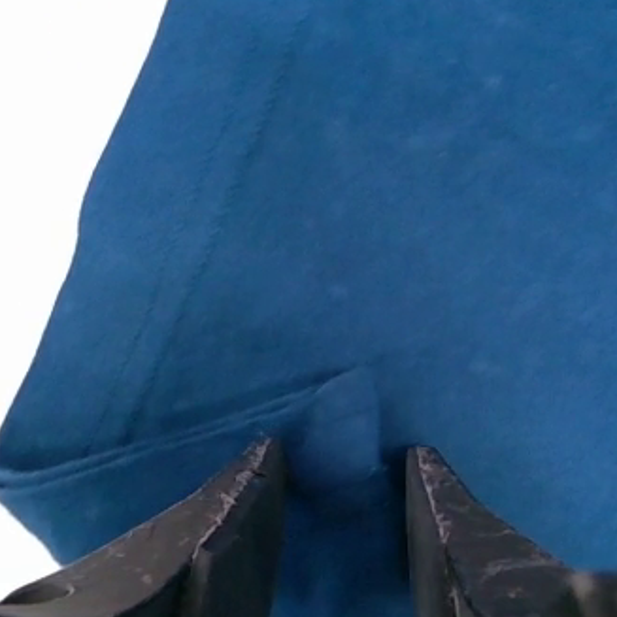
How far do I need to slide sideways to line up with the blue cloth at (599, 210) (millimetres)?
47 mm to the right.
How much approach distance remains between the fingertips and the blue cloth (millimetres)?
About 26 mm.
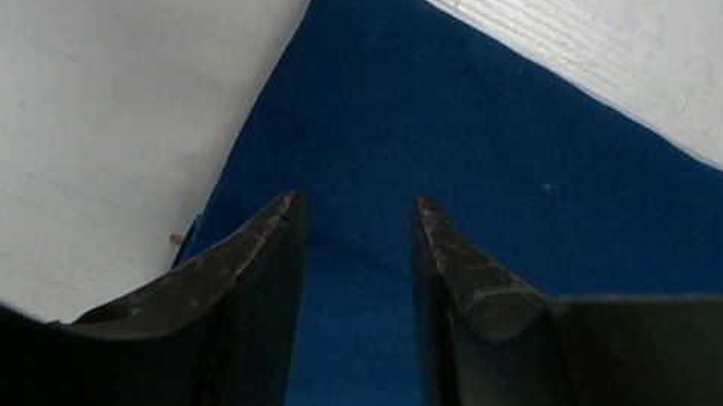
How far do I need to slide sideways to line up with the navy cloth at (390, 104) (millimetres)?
10 mm to the right.
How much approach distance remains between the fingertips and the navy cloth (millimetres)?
About 59 mm.
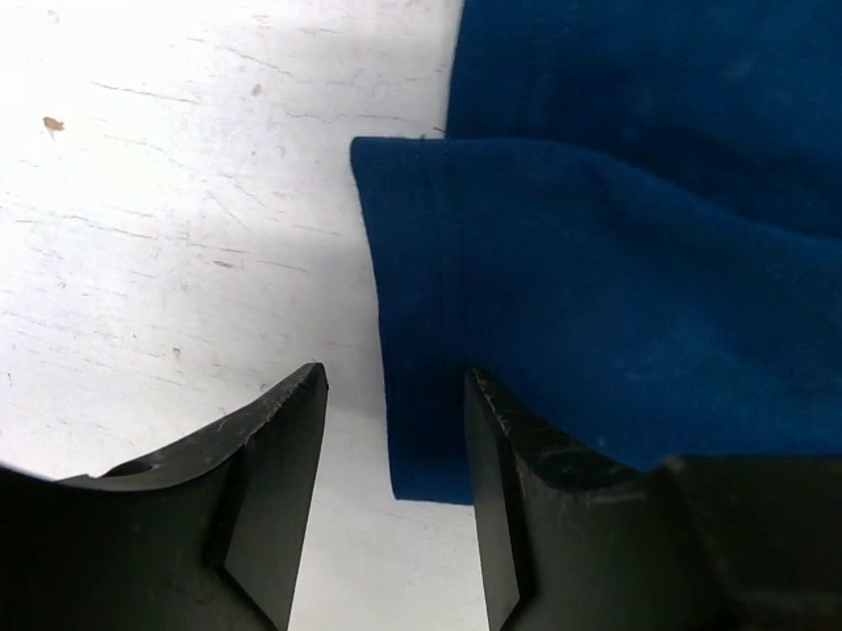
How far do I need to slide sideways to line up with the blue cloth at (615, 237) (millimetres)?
57 mm to the right.
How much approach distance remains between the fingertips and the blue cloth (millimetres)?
About 17 mm.
